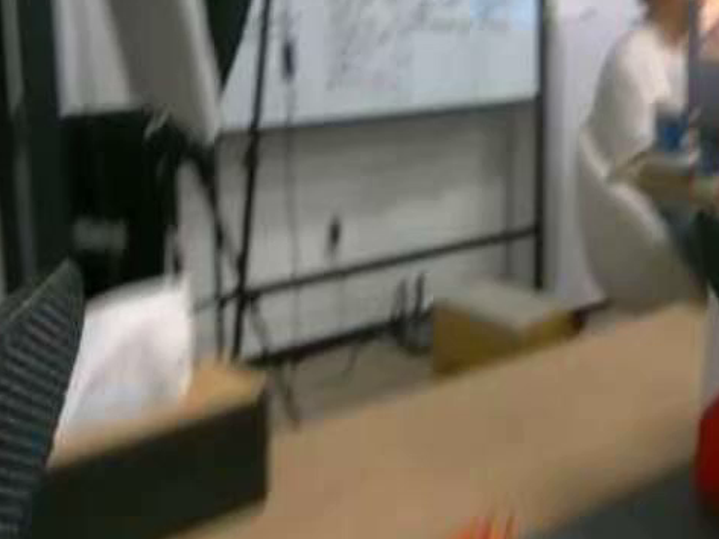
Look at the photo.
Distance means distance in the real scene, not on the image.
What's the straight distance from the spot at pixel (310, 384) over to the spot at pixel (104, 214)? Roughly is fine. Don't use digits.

Ninety-two centimetres

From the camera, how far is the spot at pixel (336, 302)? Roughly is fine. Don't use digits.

Three hundred ten centimetres

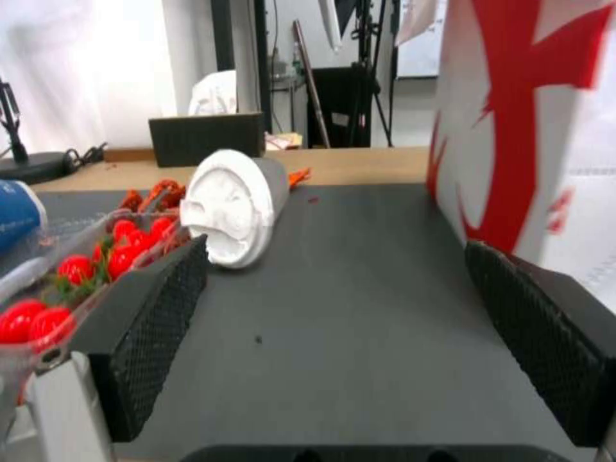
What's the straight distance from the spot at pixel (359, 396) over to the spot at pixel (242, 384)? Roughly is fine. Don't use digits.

Eight centimetres

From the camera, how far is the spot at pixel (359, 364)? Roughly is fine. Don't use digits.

Twenty-two centimetres

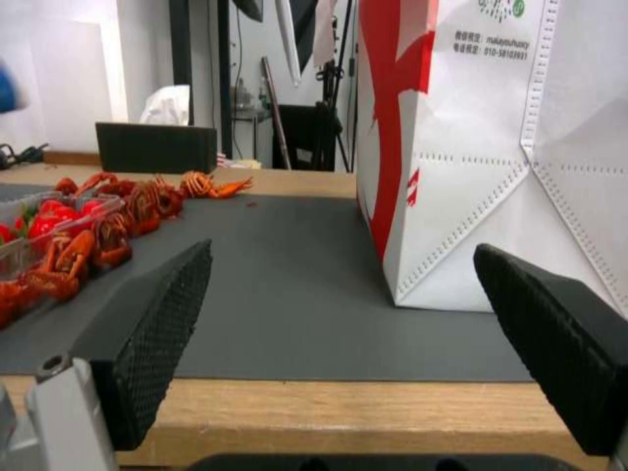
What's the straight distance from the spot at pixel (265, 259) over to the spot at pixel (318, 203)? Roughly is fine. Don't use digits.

Twenty-two centimetres

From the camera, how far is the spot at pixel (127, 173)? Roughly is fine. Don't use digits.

Sixty-nine centimetres

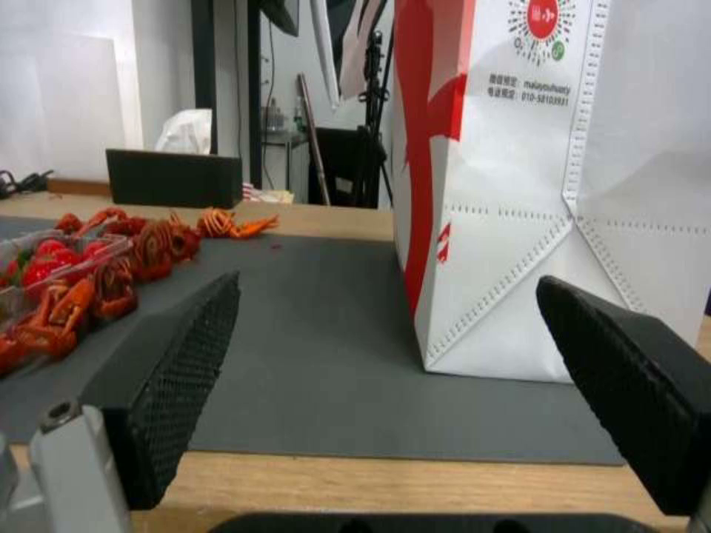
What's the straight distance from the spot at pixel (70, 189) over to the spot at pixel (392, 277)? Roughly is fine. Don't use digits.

Seventy-three centimetres

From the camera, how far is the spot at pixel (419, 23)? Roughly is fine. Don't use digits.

Twenty-nine centimetres

